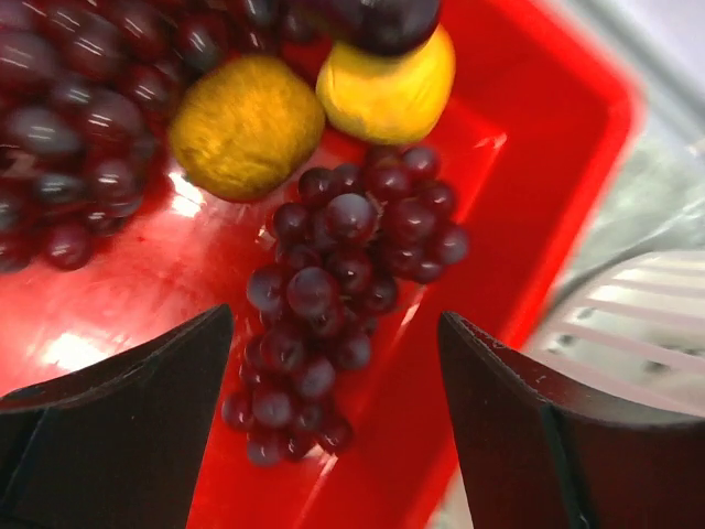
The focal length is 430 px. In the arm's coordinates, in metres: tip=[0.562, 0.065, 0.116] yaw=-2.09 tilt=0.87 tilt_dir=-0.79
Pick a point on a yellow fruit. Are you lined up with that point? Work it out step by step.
Yellow fruit: at (248, 123)
Spot straight below the gripper: (320, 309)
Offset right in the picture ≈ -0.026 m
Offset up in the picture ≈ 0.074 m
Picture right, in the arm's axes = (cos(yaw), sin(yaw)) = (cos(-2.09), sin(-2.09)) = (-0.496, -0.868)
Picture up, in the arm's axes = (-sin(yaw), cos(yaw)) = (0.868, -0.496)
Move = offset right · picture right + offset up · picture up = -0.026 · (-0.496, -0.868) + 0.074 · (0.868, -0.496) = (0.077, -0.014) m
Goal = tip + move = (0.562, 0.065) + (0.077, -0.014) = (0.639, 0.051) m
Distance to move = √(0.077² + (-0.014)²) = 0.078 m
Lined up (within 0.02 m)? 0.078 ≥ 0.02, so no
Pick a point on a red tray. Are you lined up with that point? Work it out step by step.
Red tray: at (530, 135)
Spot straight below the gripper: (320, 309)
Offset right in the picture ≈ 0.124 m
Offset up in the picture ≈ 0.085 m
Picture right, in the arm's axes = (cos(yaw), sin(yaw)) = (cos(-2.09), sin(-2.09)) = (-0.496, -0.868)
Picture up, in the arm's axes = (-sin(yaw), cos(yaw)) = (0.868, -0.496)
Move = offset right · picture right + offset up · picture up = 0.124 · (-0.496, -0.868) + 0.085 · (0.868, -0.496) = (0.012, -0.150) m
Goal = tip + move = (0.562, 0.065) + (0.012, -0.150) = (0.574, -0.085) m
Distance to move = √(0.012² + (-0.150)²) = 0.150 m
Lined up (within 0.02 m)? 0.150 ≥ 0.02, so no
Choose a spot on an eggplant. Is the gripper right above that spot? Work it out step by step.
Eggplant: at (388, 28)
Spot straight below the gripper: (320, 309)
Offset right in the picture ≈ 0.018 m
Offset up in the picture ≈ 0.099 m
Picture right, in the arm's axes = (cos(yaw), sin(yaw)) = (cos(-2.09), sin(-2.09)) = (-0.496, -0.868)
Picture up, in the arm's axes = (-sin(yaw), cos(yaw)) = (0.868, -0.496)
Move = offset right · picture right + offset up · picture up = 0.018 · (-0.496, -0.868) + 0.099 · (0.868, -0.496) = (0.077, -0.065) m
Goal = tip + move = (0.562, 0.065) + (0.077, -0.065) = (0.639, 0.000) m
Distance to move = √(0.077² + (-0.065)²) = 0.101 m
Lined up (within 0.02 m)? 0.101 ≥ 0.02, so no
